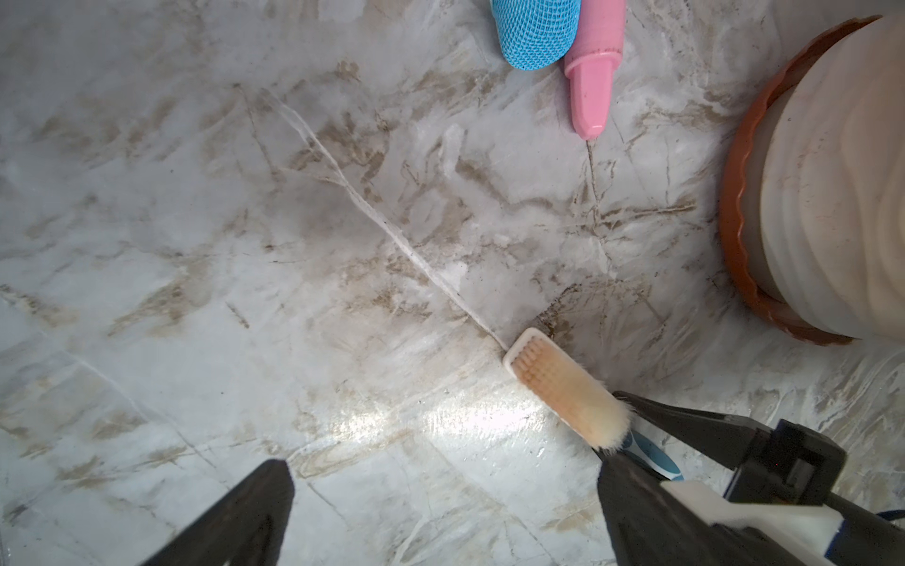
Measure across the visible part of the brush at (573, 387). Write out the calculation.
Physical span ≈ 3.1 cm
Edges: (554, 410), (586, 372)
Span in pixels = sqrt((586 - 554)^2 + (410 - 372)^2) = 50 px
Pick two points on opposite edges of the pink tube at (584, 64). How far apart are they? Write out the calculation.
Physical span ≈ 2.9 cm
Edges: (564, 59), (613, 72)
Span in pixels = sqrt((613 - 564)^2 + (72 - 59)^2) = 51 px
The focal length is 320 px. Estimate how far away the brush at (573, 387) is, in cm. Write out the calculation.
Distance from the camera = focal length * physical span / span in pixels = 320 * 3.1 / 50 = 19.8 cm
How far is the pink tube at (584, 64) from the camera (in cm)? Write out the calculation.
Distance from the camera = focal length * physical span / span in pixels = 320 * 2.9 / 51 = 18.2 cm
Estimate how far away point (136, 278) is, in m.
0.173
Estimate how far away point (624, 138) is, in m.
0.218
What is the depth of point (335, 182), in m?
0.187
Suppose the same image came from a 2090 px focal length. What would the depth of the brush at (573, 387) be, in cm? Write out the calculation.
Distance from the camera = focal length * physical span / span in pixels = 2090 * 3.1 / 50 = 129.6 cm
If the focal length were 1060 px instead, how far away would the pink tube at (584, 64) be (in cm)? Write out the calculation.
Distance from the camera = focal length * physical span / span in pixels = 1060 * 2.9 / 51 = 60.3 cm
